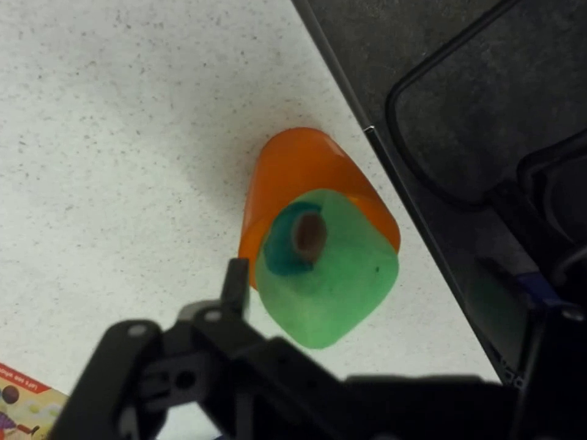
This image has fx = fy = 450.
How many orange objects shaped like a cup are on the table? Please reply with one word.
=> One
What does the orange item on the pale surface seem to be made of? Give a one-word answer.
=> Plastic
Distance of the orange cup near [299, 161] from camera < 30 cm?
=> Yes
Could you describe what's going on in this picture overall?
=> A dark gripper reaches in from the bottom over a pale, speckled tabletop. Near the table's edge is an orange cup-like object with a light green shape with a teal and brown patch in front of it. A colorful printed item peeks in at the lower left, and a dark floor with a black cable or tube-like frame is visible on the right.
